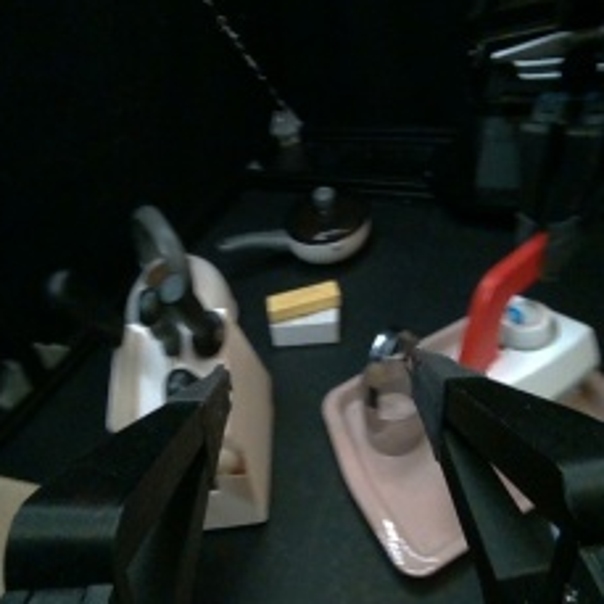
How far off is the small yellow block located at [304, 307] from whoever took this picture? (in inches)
The small yellow block located at [304, 307] sits about 15.8 in away.

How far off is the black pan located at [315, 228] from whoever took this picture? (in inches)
The black pan located at [315, 228] sits about 18.5 in away.

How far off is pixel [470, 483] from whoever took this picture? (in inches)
Pixel [470, 483] sits about 4.5 in away.

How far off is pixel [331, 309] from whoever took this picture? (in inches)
Pixel [331, 309] sits about 15.8 in away.

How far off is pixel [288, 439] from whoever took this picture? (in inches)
Pixel [288, 439] sits about 13.1 in away.

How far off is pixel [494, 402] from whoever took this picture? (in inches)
Pixel [494, 402] sits about 3.9 in away.

